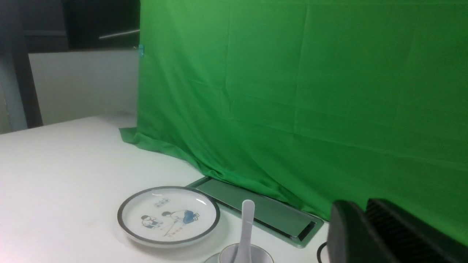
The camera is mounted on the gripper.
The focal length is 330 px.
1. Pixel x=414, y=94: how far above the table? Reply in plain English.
Relative to the table, the height of pixel x=414, y=94 is 11.7 inches.
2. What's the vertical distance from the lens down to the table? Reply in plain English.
The lens's height over the table is 15.5 inches.
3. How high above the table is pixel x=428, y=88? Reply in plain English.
Relative to the table, the height of pixel x=428, y=88 is 12.2 inches.
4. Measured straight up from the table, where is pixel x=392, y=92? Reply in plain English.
Pixel x=392, y=92 is 11.5 inches above the table.
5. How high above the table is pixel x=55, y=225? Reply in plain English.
Relative to the table, the height of pixel x=55, y=225 is 0.0 inches.
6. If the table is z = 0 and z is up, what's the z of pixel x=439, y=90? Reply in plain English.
Pixel x=439, y=90 is 12.3 inches above the table.
